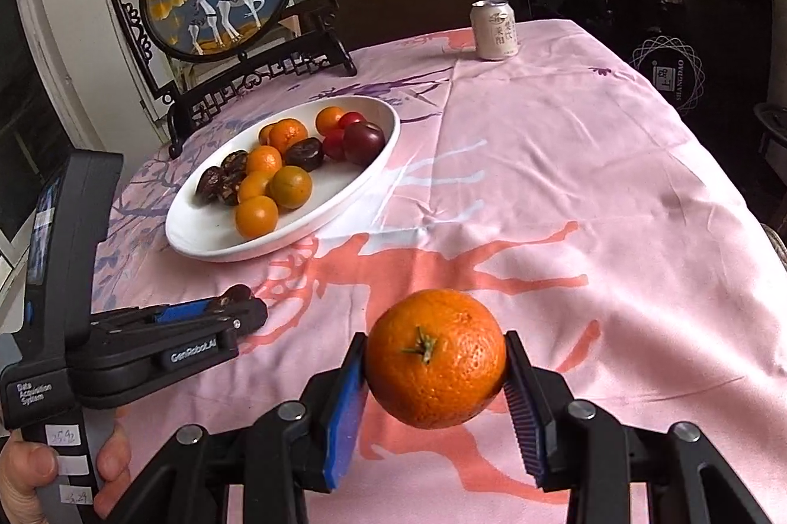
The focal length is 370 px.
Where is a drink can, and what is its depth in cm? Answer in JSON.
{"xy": [491, 16], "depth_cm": 43.6}
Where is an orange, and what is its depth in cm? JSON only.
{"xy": [435, 353], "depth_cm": 9.7}
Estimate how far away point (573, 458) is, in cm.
6.6
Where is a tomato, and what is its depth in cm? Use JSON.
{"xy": [257, 217], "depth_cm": 25.7}
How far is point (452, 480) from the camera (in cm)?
13.3
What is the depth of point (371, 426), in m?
0.16
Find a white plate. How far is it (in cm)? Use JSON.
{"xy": [205, 233], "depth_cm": 30.1}
